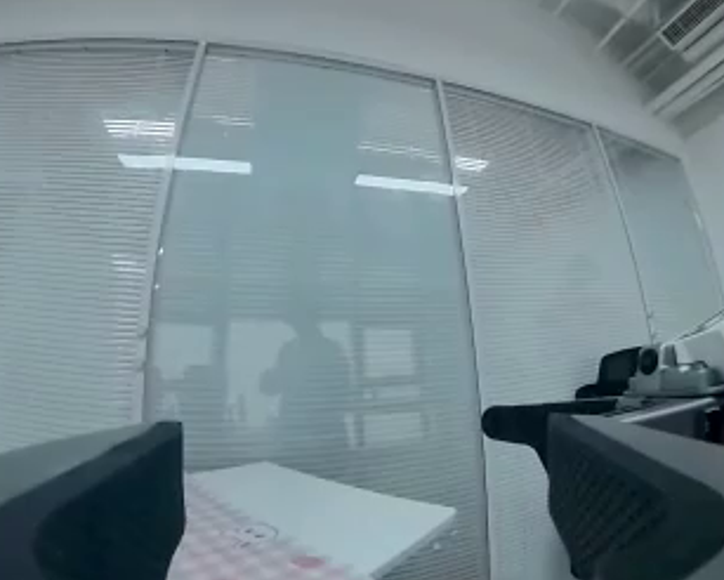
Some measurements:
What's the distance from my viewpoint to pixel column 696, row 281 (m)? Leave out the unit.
1.788
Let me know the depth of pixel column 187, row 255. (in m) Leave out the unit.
1.079
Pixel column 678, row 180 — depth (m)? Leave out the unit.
2.022
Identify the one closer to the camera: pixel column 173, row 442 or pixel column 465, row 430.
pixel column 173, row 442
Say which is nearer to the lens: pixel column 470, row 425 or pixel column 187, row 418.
pixel column 187, row 418
